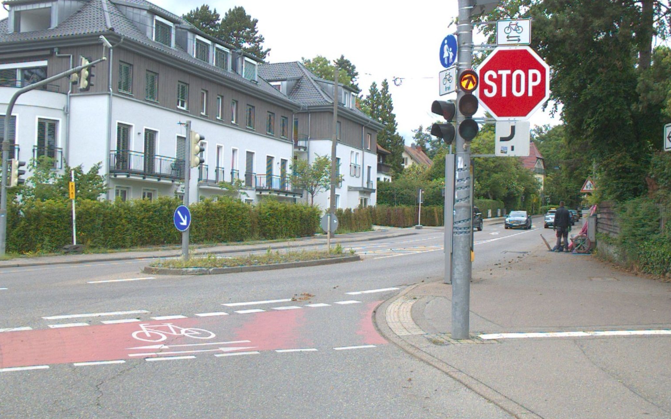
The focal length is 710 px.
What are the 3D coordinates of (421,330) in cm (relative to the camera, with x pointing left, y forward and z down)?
(-115, 946, 155)

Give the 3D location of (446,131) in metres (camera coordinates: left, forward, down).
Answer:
(-1.39, 8.95, -0.93)

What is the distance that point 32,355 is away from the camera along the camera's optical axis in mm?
7540

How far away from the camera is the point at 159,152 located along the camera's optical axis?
128 ft

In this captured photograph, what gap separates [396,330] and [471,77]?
3330 millimetres

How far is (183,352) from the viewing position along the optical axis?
25.7 feet

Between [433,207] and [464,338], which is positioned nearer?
[464,338]

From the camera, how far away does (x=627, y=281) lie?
14875mm

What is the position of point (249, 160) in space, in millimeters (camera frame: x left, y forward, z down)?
(5811, 48325, -3193)

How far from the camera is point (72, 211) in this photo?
90.0 ft

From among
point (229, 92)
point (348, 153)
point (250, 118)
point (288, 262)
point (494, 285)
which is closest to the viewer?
point (494, 285)

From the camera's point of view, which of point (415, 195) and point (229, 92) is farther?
point (415, 195)

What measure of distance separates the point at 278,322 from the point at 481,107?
3965mm

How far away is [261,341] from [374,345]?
53.3 inches

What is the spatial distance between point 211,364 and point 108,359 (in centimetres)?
111

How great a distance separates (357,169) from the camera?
6551cm

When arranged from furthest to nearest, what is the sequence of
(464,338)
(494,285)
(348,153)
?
1. (348,153)
2. (494,285)
3. (464,338)

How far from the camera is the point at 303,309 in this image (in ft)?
37.2

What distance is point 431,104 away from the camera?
29.9 ft

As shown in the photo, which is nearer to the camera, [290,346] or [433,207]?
[290,346]

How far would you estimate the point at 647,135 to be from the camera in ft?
63.3

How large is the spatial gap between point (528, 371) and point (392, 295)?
655 centimetres

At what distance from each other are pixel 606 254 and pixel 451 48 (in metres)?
15.4
